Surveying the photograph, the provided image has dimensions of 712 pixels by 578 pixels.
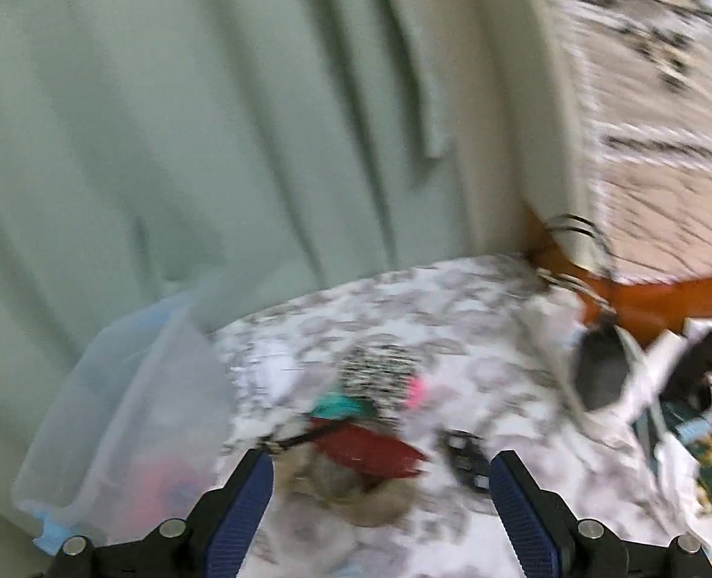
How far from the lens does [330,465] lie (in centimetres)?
28.0

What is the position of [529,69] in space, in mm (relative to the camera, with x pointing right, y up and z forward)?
(165, 229, 290)

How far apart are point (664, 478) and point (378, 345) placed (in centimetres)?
36.3

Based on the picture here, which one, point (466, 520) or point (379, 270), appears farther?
point (379, 270)

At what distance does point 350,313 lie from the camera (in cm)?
53.3

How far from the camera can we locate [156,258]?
564 mm

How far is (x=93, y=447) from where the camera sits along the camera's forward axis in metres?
0.366

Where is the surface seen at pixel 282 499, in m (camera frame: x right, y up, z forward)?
(-0.076, -0.204, 0.313)

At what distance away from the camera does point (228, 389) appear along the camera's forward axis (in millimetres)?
444

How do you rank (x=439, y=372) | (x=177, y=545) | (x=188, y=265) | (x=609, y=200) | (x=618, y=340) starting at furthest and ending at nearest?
(x=188, y=265) → (x=439, y=372) → (x=609, y=200) → (x=618, y=340) → (x=177, y=545)

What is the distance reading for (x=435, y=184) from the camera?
0.479 m

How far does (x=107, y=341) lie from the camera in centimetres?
43.7

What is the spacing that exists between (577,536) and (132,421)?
32.7 cm

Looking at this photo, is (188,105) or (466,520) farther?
(188,105)

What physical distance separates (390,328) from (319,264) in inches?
6.06

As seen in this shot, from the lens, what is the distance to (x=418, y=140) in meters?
0.436

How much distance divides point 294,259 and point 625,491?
0.520 metres

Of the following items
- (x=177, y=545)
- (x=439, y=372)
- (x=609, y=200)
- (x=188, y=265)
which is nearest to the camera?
(x=177, y=545)

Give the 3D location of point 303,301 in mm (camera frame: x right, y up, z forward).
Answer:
(-84, -19, 591)

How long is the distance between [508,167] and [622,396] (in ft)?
1.064

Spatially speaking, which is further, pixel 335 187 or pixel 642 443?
pixel 335 187

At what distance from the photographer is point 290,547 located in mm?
266

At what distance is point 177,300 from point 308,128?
0.257 m
